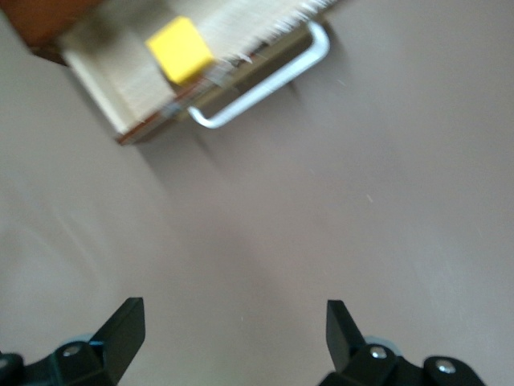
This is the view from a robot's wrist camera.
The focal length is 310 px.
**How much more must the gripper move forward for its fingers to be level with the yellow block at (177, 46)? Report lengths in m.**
0.181 meters

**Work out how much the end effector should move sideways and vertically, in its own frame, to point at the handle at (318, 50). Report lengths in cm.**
right 7.6 centimeters, then up 19.3 centimeters

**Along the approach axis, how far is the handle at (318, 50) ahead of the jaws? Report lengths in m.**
0.191 meters

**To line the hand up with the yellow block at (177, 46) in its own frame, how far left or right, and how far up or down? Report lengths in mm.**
left 72 millimeters, then up 194 millimeters

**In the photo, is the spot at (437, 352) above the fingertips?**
no

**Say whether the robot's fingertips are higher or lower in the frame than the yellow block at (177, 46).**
lower

